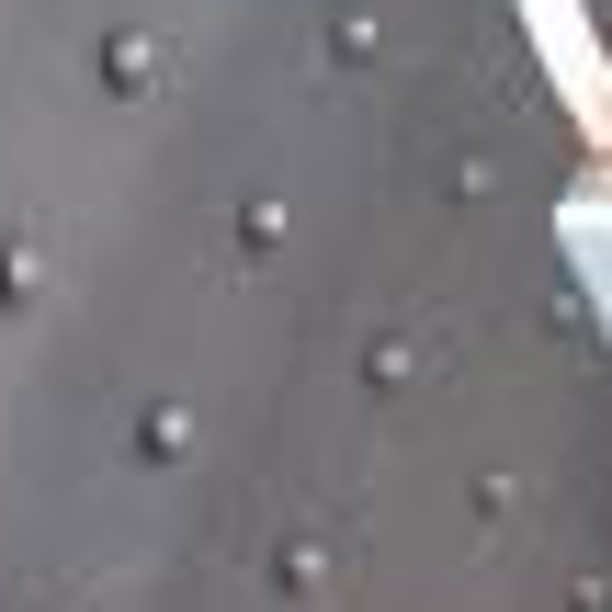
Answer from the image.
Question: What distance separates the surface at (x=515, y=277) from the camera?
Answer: 17.8 cm

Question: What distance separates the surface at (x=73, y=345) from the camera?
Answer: 13.9 cm

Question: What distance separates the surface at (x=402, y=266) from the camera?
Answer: 16.6 cm

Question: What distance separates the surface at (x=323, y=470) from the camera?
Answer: 15.9 cm

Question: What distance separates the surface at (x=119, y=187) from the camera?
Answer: 14.2 cm

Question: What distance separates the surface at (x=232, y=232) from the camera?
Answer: 15.1 cm

